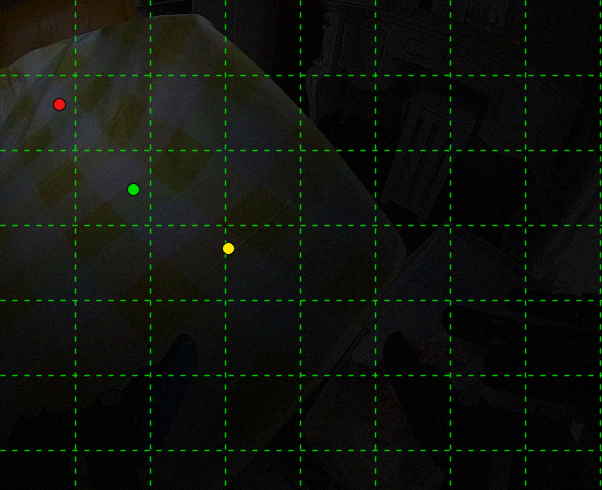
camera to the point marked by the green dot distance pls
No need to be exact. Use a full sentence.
The z-distance from the camera to the point marked by the green dot is 27 cm.
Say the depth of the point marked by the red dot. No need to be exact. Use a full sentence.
The point marked by the red dot has a depth from the camera of 30 cm.
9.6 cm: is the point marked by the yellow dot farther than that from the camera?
yes
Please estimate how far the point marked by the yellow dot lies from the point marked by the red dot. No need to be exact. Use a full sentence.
Between the point marked by the yellow dot and the point marked by the red dot, the distance is 37 cm.
